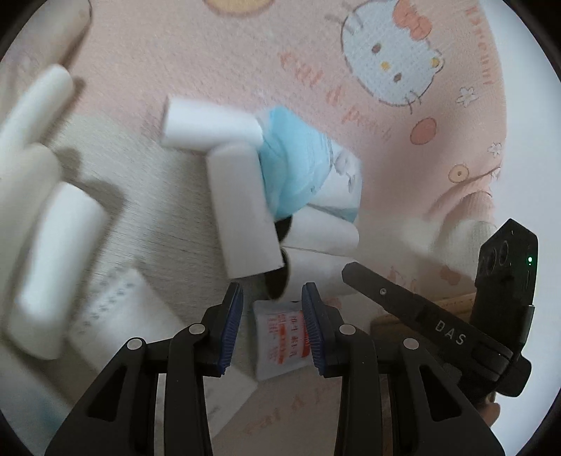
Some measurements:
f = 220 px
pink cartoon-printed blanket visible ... True
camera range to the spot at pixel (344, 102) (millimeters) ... 221
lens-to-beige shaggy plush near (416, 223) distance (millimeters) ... Can't see any beige shaggy plush
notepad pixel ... Not found
